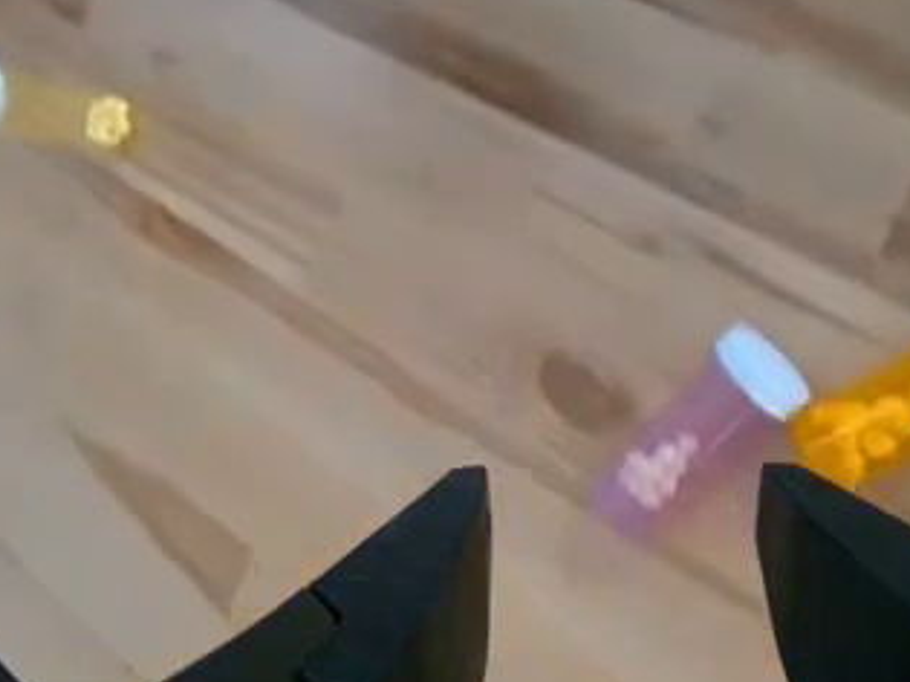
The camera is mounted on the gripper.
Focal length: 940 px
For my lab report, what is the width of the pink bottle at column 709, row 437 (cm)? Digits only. 2.5
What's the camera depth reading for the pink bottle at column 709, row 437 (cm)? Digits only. 26.1
